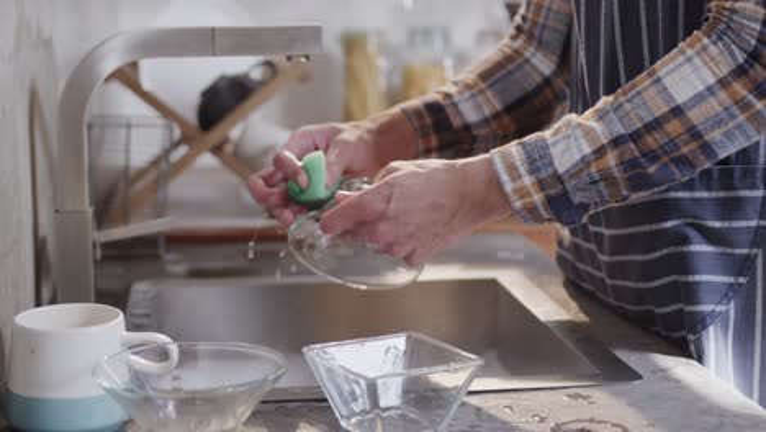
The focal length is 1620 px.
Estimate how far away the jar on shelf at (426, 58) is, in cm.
280.9
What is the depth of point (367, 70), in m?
2.699
